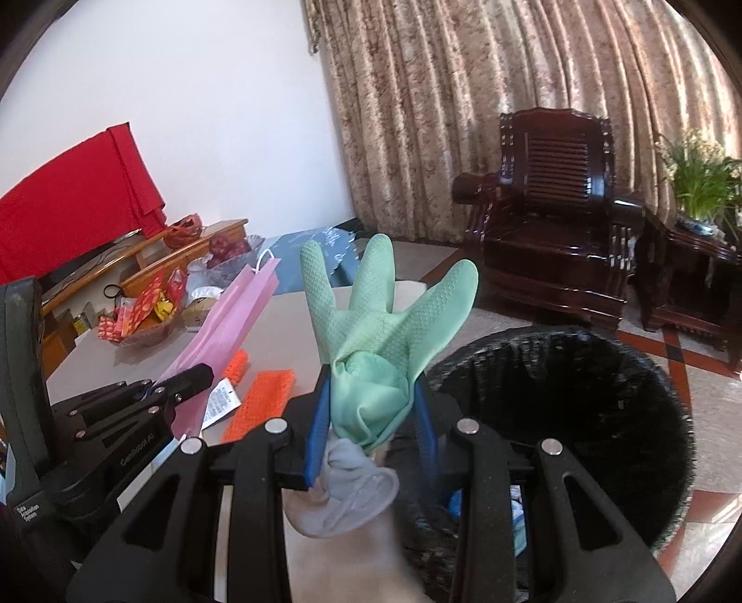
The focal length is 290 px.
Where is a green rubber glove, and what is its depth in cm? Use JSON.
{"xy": [377, 350], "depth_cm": 13.0}
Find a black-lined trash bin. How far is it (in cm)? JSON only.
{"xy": [575, 386], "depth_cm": 30.2}
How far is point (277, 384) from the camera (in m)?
0.353
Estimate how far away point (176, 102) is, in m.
1.195
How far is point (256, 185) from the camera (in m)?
1.900
